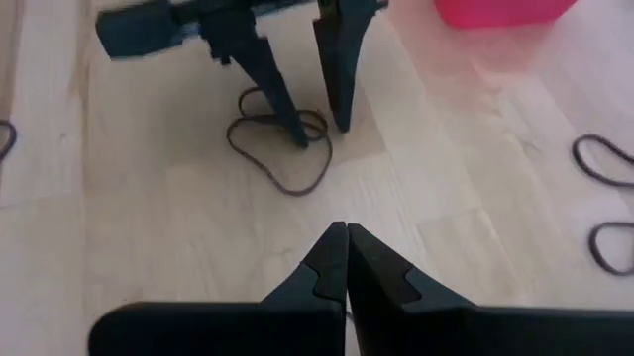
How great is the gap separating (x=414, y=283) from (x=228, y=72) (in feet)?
0.703

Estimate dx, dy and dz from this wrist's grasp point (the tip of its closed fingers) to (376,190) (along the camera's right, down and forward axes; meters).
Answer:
(0.026, -0.012, 0.094)

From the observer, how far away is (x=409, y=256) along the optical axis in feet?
0.613

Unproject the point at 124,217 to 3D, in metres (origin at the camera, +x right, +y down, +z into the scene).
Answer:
(-0.114, 0.022, 0.186)

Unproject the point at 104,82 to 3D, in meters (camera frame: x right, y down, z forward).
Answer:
(-0.152, -0.069, 0.224)

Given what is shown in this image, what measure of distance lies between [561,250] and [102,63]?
13.12 inches

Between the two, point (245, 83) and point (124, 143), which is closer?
point (124, 143)

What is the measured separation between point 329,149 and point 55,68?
204 mm

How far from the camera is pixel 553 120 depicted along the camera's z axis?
235 millimetres

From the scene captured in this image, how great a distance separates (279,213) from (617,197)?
22.4 cm

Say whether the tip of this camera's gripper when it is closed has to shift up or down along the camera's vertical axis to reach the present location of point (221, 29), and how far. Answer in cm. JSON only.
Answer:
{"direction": "up", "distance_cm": 9.3}

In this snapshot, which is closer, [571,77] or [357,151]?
[357,151]

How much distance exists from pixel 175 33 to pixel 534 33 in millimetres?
287

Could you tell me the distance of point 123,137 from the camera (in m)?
0.207

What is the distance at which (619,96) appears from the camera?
249 millimetres

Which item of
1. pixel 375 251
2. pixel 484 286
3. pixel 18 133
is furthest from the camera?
pixel 18 133

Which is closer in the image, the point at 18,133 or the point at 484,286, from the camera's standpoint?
the point at 484,286

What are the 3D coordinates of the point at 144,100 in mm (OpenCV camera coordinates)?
(-121, -55, 220)

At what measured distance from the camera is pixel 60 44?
23.5 cm

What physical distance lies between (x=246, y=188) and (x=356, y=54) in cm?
10.3

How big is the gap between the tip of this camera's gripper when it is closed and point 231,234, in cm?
9.9

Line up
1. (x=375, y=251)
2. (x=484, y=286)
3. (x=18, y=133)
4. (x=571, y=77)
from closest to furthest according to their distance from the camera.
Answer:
(x=375, y=251)
(x=484, y=286)
(x=18, y=133)
(x=571, y=77)

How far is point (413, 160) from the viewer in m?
0.213

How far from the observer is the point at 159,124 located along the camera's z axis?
21.3 cm

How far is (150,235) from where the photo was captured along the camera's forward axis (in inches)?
7.17

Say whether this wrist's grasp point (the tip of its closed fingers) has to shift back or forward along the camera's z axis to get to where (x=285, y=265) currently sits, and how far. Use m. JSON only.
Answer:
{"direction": "forward", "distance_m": 0.071}

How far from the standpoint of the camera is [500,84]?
0.246 meters
